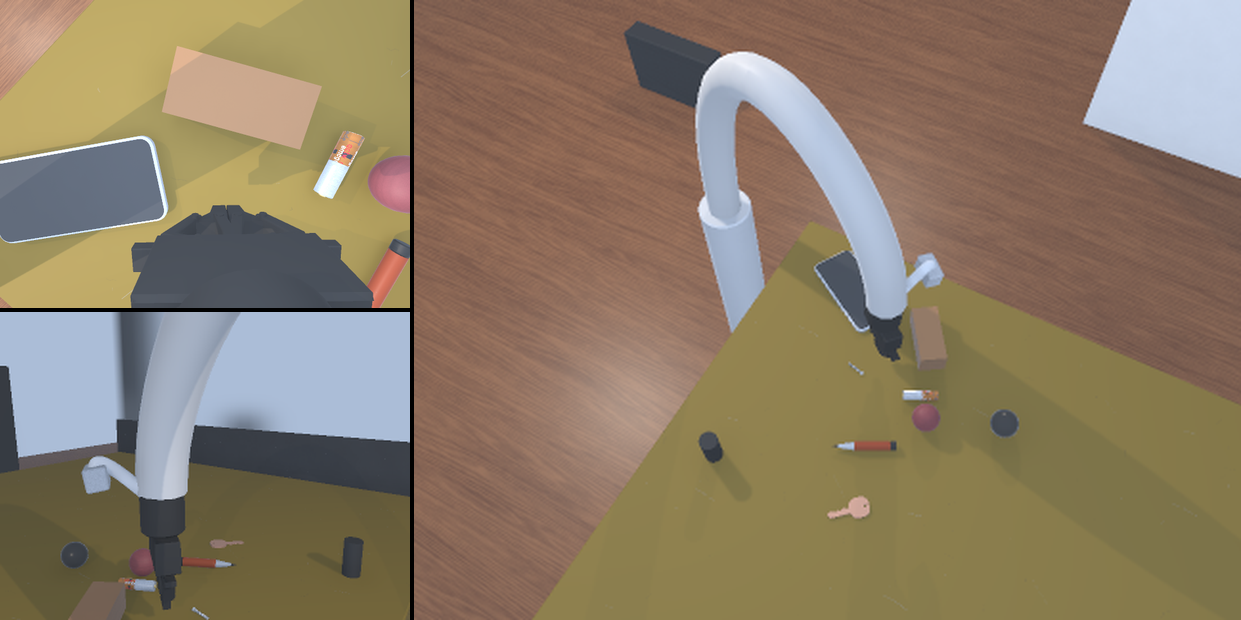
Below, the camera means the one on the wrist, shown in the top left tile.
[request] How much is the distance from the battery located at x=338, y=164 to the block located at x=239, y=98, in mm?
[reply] Approximately 90 mm
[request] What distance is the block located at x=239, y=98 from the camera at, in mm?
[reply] Approximately 130 mm
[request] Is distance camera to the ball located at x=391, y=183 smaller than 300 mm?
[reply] Yes
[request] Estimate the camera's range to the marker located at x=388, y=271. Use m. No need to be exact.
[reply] Approximately 0.17 m
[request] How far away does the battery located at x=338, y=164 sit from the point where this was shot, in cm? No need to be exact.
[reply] Approximately 16 cm
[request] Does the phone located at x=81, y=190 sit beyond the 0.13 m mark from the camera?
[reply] Yes
